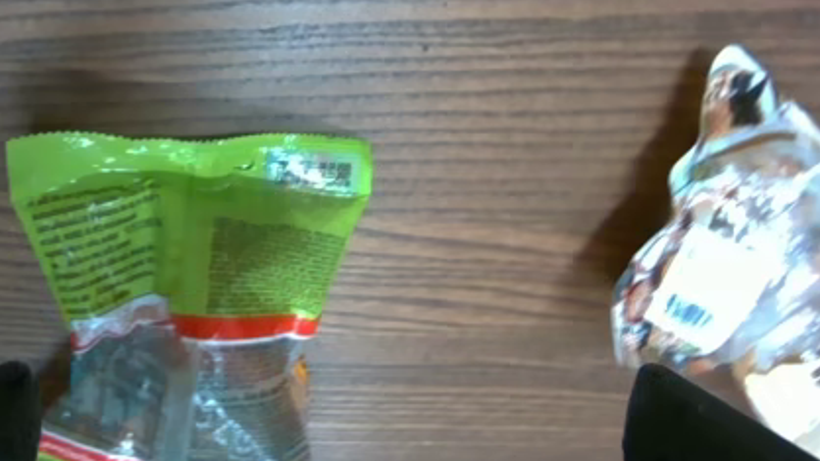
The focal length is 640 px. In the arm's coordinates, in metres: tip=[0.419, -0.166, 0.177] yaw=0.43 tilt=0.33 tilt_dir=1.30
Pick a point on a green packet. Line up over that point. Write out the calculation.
Green packet: pixel (189, 232)
Spot straight below the gripper: (231, 172)
Offset right in the image ≈ -0.018 m
Offset up in the image ≈ -0.019 m
Image right, in the arm's axes = (cos(yaw), sin(yaw)) = (cos(0.43), sin(0.43)) = (0.909, 0.417)
Image up, in the arm's axes = (-sin(yaw), cos(yaw)) = (-0.417, 0.909)
Move = offset right * image right + offset up * image up = -0.018 * (0.909, 0.417) + (-0.019) * (-0.417, 0.909) = (-0.008, -0.025) m
New position = tip + move = (0.419, -0.166) + (-0.008, -0.025) = (0.411, -0.191) m
Length of the move = sqrt((-0.008)^2 + (-0.025)^2) = 0.026 m
Lined up before moving (within 0.02 m)? 0.026 >= 0.02, so no
